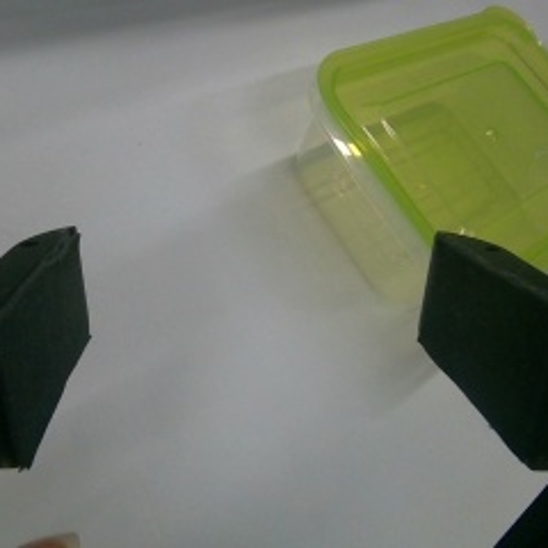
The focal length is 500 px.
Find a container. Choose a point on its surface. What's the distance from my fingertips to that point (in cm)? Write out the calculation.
Where the fingertips would meet: pixel (243, 252), depth ≈ 10.8 cm
Container: pixel (462, 142), depth ≈ 26.5 cm
Ahead = object depth - fingertip depth = 26.5 - 10.8 = 15.7 cm
Right of the fingertips ≈ 12.4 cm
Down from the fingertips ≈ -6.6 cm
Straight-line distance = √(ahead² + right² + down²) = √(15.7² + 12.4² + (-6.6)²) = 21.1 cm
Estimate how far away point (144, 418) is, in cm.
16.1
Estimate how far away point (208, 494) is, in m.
0.158
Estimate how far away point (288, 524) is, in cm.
16.2
